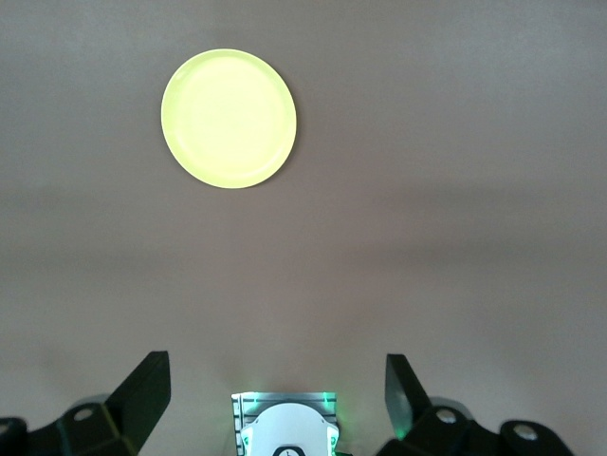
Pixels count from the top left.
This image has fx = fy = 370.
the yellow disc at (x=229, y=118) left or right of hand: left
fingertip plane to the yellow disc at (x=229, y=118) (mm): 372
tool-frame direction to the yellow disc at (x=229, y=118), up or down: up
